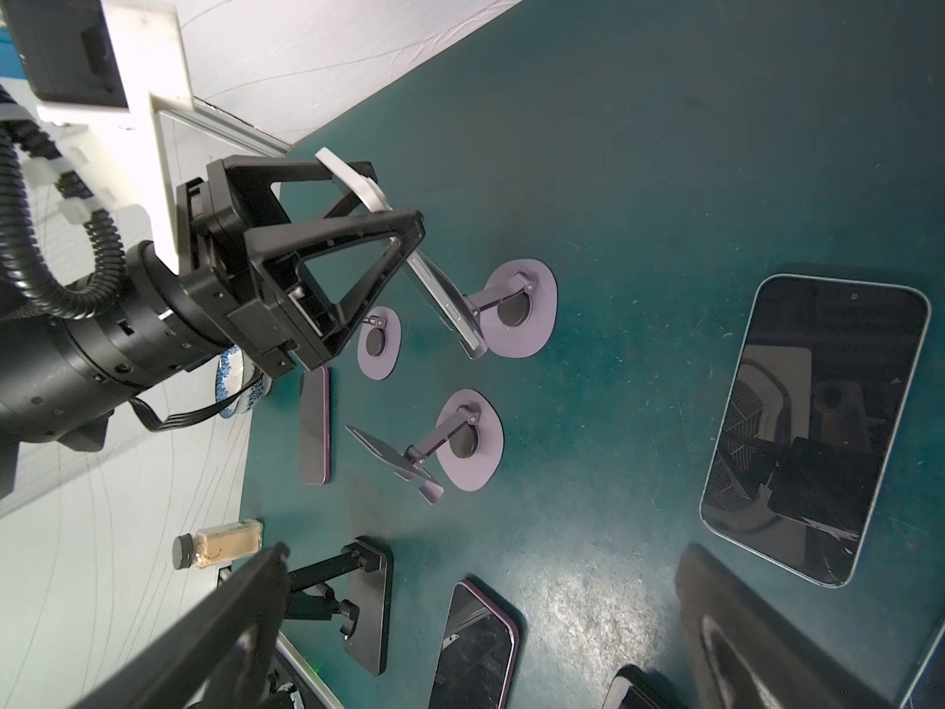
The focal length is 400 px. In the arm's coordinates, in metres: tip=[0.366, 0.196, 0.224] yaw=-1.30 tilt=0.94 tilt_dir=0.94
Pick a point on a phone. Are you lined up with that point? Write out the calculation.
Phone: at (441, 293)
Going straight down, the gripper lands at: (696, 493)
Error right in the image ≈ -0.106 m
Error up in the image ≈ 0.115 m
Image right, in the arm's axes = (cos(yaw), sin(yaw)) = (cos(-1.30), sin(-1.30)) = (0.267, -0.964)
Image up, in the arm's axes = (-sin(yaw), cos(yaw)) = (0.964, 0.267)
Move = error right * image right + error up * image up = -0.106 * (0.267, -0.964) + 0.115 * (0.964, 0.267) = (0.083, 0.133) m
New position = tip + move = (0.366, 0.196) + (0.083, 0.133) = (0.449, 0.329) m
Distance to move = sqrt(0.083^2 + 0.133^2) = 0.157 m
Lined up (within 0.02 m)? 0.157 >= 0.02, so no
